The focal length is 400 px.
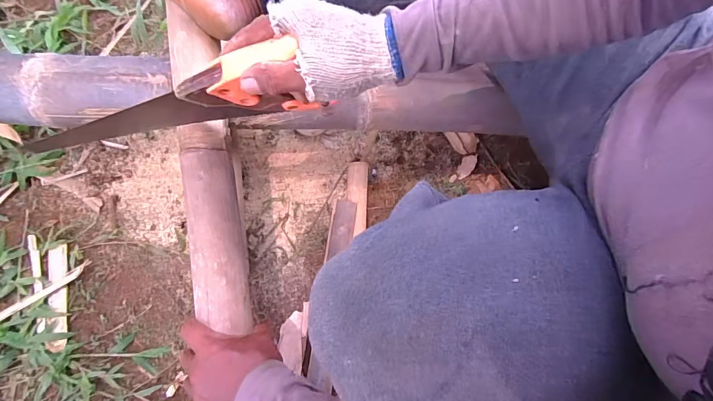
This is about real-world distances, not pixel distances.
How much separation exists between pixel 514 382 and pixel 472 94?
417mm

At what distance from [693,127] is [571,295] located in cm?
11.9

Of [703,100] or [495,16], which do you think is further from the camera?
[495,16]

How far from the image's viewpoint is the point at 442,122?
56.5cm

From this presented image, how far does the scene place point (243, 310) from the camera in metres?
0.47

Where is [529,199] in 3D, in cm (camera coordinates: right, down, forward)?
(13.5, -0.1, 30.9)

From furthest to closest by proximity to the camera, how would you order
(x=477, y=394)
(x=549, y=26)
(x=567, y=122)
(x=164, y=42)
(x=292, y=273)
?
(x=164, y=42) → (x=292, y=273) → (x=567, y=122) → (x=549, y=26) → (x=477, y=394)

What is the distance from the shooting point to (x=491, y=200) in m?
0.29

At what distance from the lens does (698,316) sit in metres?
0.18

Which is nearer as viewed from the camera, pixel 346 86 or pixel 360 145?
pixel 346 86

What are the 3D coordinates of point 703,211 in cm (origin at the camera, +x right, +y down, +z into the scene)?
(16.5, 0.5, 18.8)

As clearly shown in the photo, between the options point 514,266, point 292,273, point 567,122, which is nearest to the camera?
point 514,266

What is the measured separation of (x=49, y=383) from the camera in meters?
0.55

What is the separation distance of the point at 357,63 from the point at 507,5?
0.12 meters

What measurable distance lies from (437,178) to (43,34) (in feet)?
2.42

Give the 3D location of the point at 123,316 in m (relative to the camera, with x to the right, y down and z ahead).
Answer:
(-0.351, 0.175, 0.596)

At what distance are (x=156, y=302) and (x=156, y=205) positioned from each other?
0.504ft

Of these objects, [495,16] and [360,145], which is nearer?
[495,16]

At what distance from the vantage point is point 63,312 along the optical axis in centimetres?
58.5

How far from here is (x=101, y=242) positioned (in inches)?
24.40

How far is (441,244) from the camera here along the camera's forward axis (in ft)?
0.70

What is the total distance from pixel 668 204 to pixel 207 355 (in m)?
0.42

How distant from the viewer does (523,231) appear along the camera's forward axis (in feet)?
0.82
